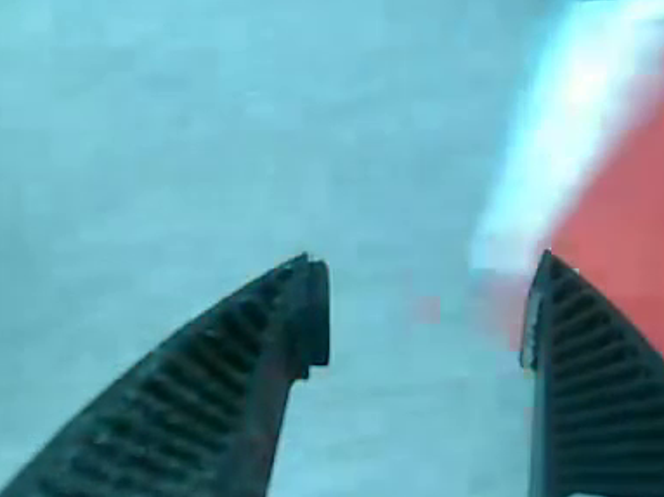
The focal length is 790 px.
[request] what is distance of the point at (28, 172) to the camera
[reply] Seen from the camera, the point at (28, 172) lies at a depth of 27.5 cm.
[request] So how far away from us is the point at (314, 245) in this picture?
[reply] The distance between the camera and the point at (314, 245) comes out to 27.1 cm.
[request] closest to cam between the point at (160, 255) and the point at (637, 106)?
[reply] Comparing the point at (160, 255) with the point at (637, 106), the nearer to the camera is the point at (637, 106).
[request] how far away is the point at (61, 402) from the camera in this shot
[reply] The z-distance from the camera to the point at (61, 402) is 29.5 cm.
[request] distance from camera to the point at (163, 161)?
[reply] The point at (163, 161) has a depth from the camera of 26.9 cm.
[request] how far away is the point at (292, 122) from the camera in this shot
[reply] The point at (292, 122) sits 26.1 cm from the camera.
